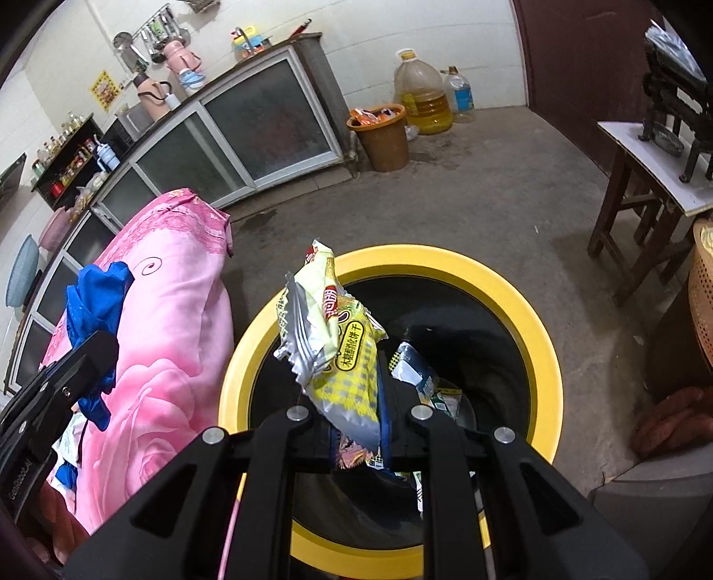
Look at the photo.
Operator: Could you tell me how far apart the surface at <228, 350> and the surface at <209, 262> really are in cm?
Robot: 21.9
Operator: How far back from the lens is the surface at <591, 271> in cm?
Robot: 60.7
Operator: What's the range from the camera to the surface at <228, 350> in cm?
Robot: 36.7
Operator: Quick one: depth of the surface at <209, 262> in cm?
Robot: 49.1
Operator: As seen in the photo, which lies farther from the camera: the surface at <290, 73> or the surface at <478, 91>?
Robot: surface at <478, 91>
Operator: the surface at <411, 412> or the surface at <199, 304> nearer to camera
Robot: surface at <411, 412>
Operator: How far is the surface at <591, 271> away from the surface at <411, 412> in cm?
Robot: 88.3
